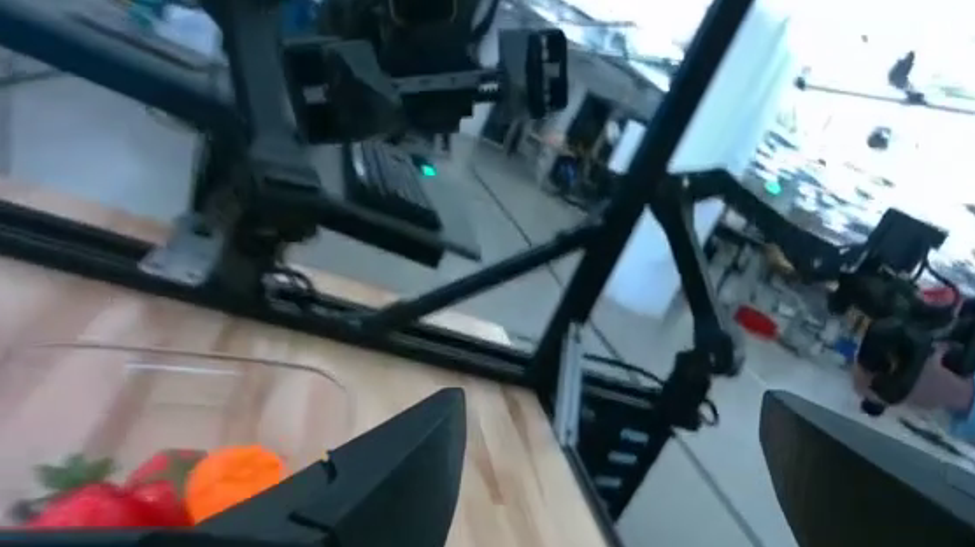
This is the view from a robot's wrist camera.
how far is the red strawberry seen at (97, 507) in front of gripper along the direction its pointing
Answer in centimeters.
13.0 cm from the fingertips.
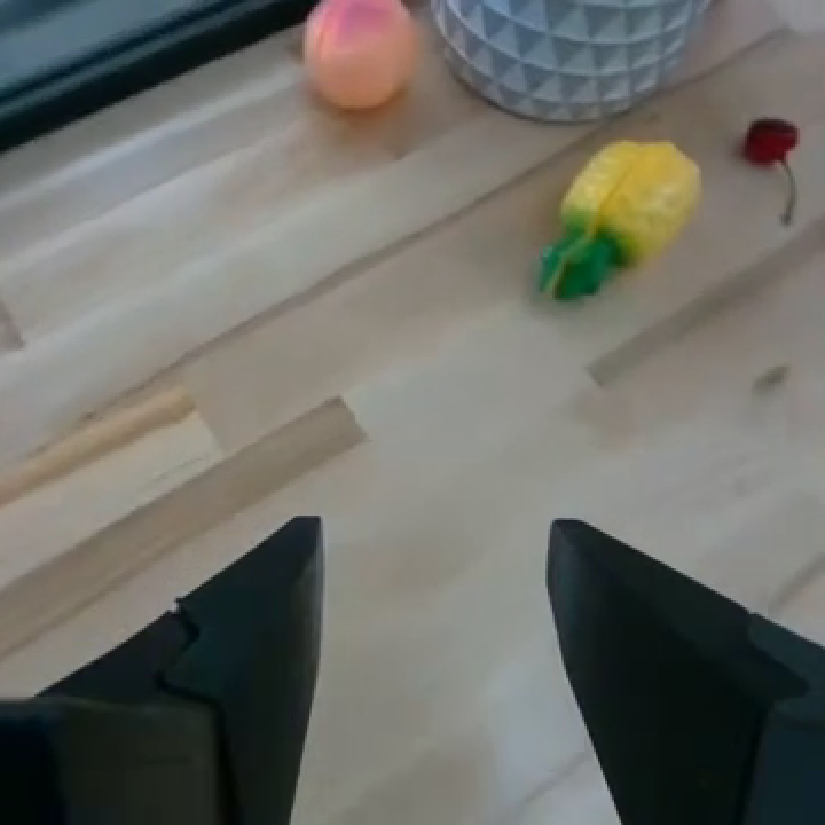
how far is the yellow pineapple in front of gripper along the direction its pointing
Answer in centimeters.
21.8 cm from the fingertips.
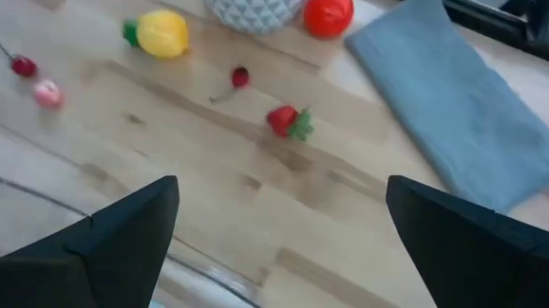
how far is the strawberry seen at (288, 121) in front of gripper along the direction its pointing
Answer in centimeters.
19.2 cm from the fingertips.
